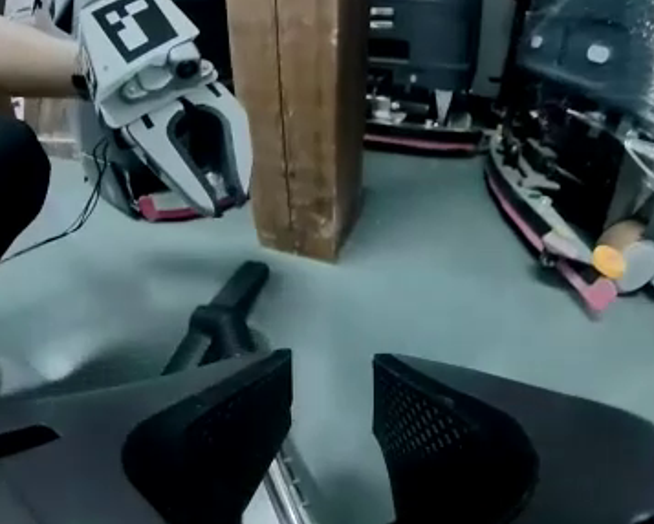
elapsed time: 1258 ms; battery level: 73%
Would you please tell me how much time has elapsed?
The elapsed time is 1258 ms.
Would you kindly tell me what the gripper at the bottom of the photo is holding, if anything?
Nothing, its jaws are open and empty.
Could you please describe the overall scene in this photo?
The photo looks across a smooth grey-green floor in what seems to be a workshop or lab, with dark machines standing in the background. A tall brown post or box stands near the middle, and a white device with a black-and-white square marker is at the upper left beside someone's arm. Two dark gripper fingers reach in from the bottom of the view.
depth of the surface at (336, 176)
36.7 cm from the camera.
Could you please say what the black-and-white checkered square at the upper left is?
A printed fiducial marker
